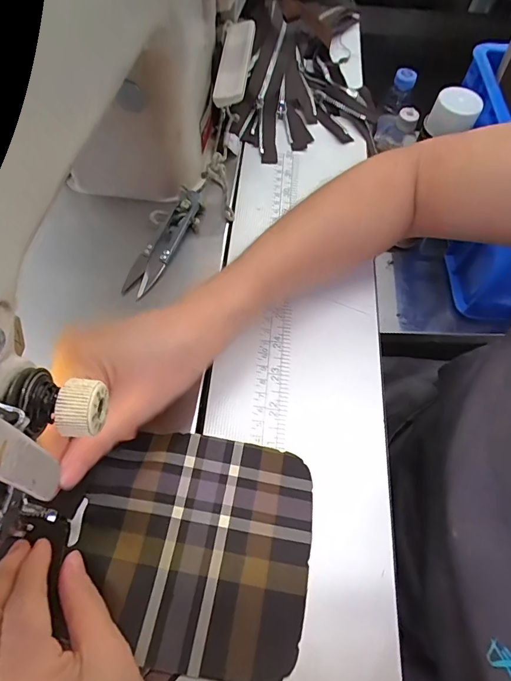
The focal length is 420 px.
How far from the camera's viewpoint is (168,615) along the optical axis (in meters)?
0.217

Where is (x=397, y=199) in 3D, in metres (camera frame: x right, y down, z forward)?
(0.096, -0.095, 0.280)

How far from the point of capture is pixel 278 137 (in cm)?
40.5

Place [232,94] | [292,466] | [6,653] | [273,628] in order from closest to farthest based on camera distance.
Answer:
1. [6,653]
2. [273,628]
3. [292,466]
4. [232,94]

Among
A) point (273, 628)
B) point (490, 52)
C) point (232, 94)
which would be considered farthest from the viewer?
point (490, 52)

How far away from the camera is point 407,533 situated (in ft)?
1.173

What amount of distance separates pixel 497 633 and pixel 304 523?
4.02 inches

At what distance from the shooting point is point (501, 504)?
0.631 feet

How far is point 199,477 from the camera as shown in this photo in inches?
9.75

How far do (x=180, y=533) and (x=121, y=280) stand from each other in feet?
0.623

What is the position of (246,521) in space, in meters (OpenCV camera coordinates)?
(-0.005, 0.106, 0.243)

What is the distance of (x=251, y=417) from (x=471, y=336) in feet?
1.603

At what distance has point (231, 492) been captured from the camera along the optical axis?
0.248 meters

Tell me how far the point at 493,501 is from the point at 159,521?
17.6 cm

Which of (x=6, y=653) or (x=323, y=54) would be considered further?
(x=323, y=54)

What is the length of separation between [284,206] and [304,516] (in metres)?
0.251

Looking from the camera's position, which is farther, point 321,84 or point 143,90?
point 321,84

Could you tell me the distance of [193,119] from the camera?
0.336 m

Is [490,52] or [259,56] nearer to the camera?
[259,56]

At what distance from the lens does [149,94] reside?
0.279 m

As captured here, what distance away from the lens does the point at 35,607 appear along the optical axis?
0.603ft

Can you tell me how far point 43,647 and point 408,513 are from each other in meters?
0.291

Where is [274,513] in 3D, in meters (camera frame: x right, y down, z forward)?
(0.011, 0.103, 0.246)
